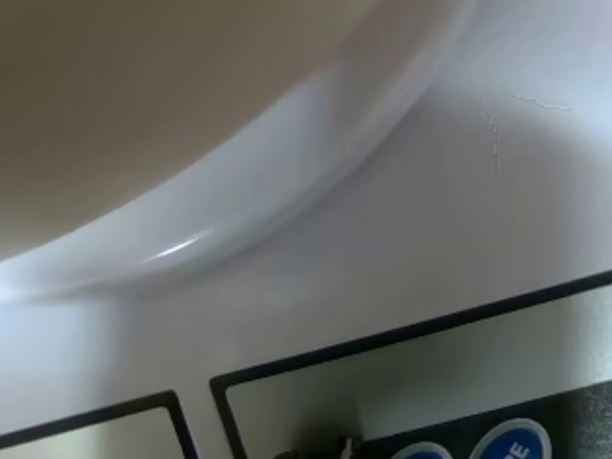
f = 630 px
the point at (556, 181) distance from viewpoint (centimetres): 8.8
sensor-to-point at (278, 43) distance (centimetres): 9.0
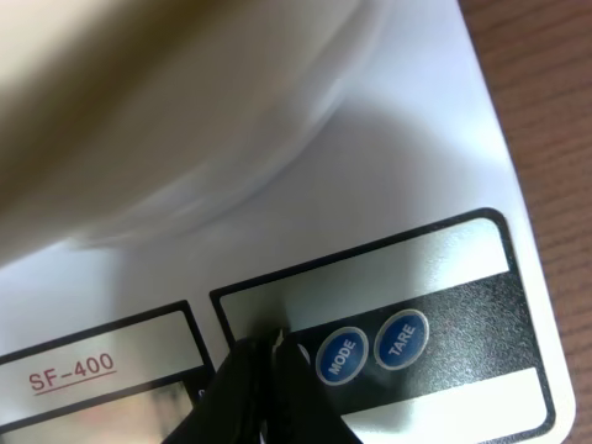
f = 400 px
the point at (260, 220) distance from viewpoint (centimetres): 9.1
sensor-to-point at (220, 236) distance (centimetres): 9.2
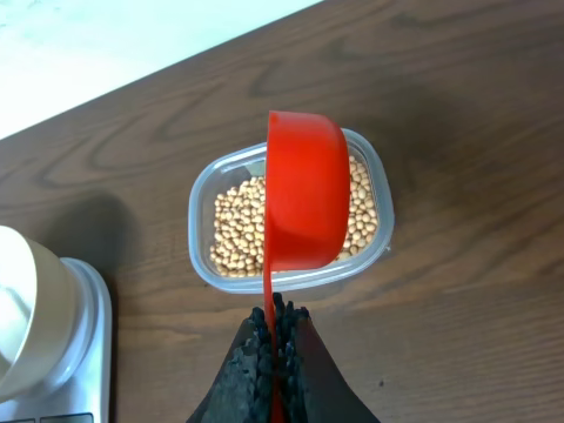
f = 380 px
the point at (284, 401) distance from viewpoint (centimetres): 6.6
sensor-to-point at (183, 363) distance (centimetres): 35.2
